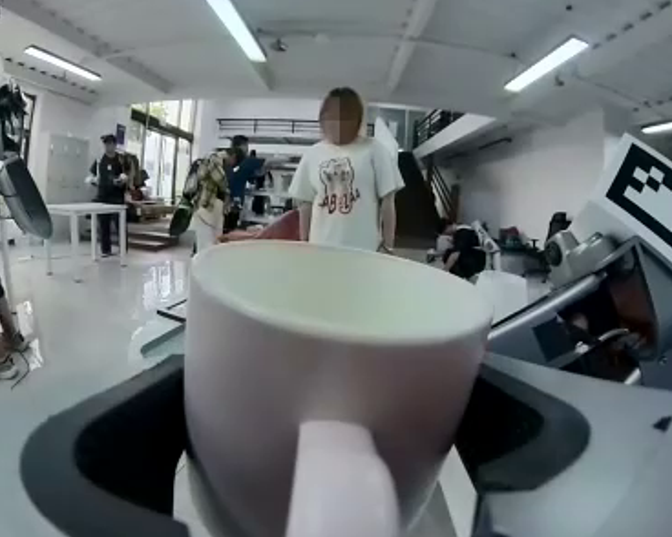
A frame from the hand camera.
[request] Work out how far the spot at x=324, y=15 is from the cream cup at x=327, y=399. Round it. Tell me briefly.
[reply] 11 ft or so.
[request] Tell me the distance between the camera and the spot at x=252, y=114. Round it. Answer in a sentence.
[reply] It's about 15 ft away.
[request] How far off is the spot at x=106, y=198 from whoever took this picture? Round it. Tell me briefly.
[reply] About 10 ft.
